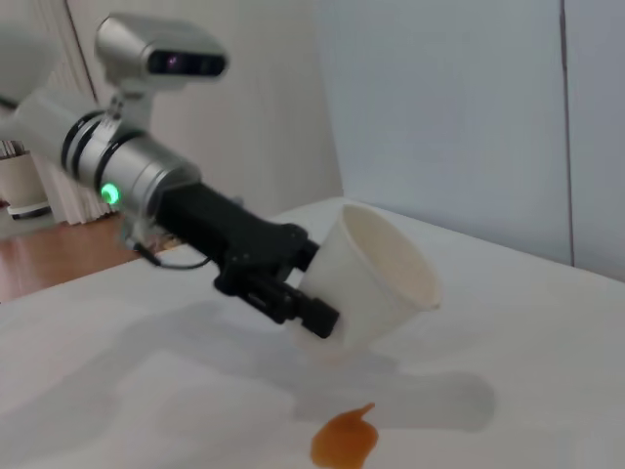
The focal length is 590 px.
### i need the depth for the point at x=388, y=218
0.757 m

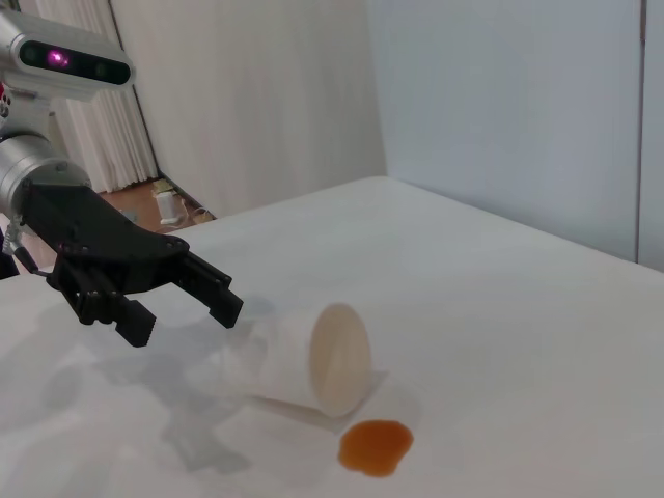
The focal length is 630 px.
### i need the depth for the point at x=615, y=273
0.510 m

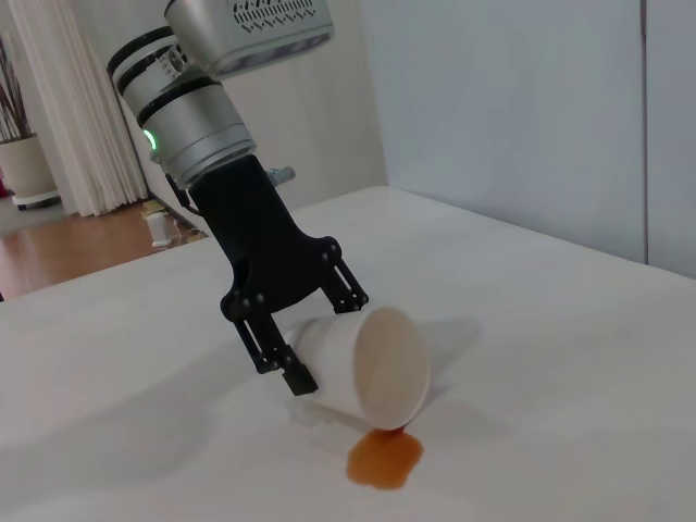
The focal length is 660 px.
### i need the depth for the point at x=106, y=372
0.526 m

